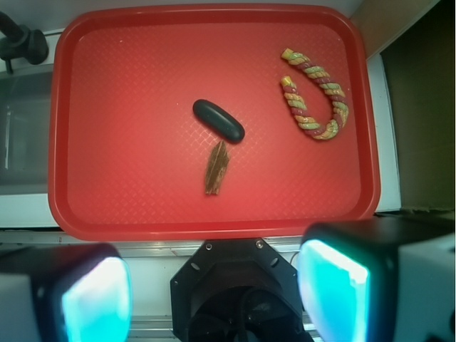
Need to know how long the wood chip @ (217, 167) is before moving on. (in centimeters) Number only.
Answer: 6.8
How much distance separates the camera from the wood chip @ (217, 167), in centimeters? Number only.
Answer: 28.2
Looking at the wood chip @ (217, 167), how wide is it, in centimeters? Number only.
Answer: 2.4
